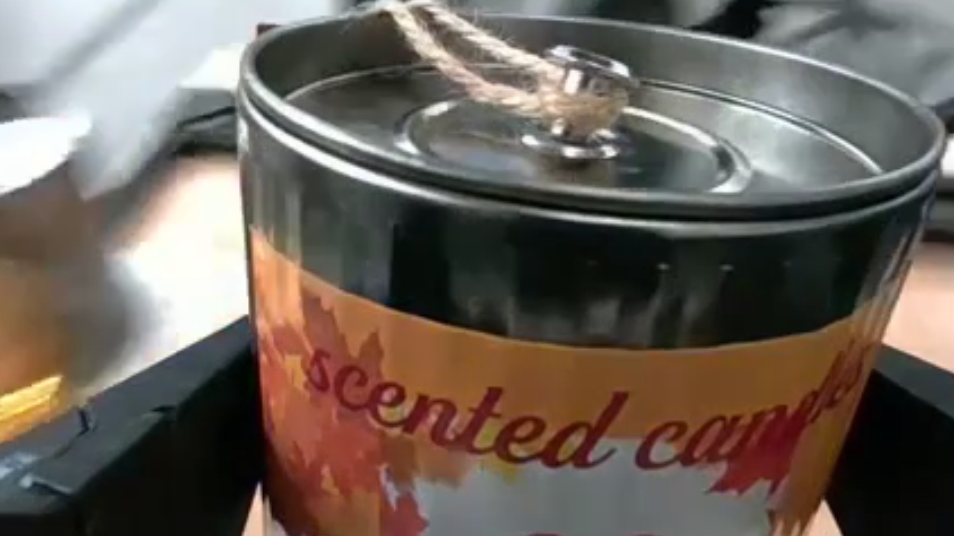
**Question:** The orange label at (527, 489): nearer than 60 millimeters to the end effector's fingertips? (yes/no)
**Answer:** yes

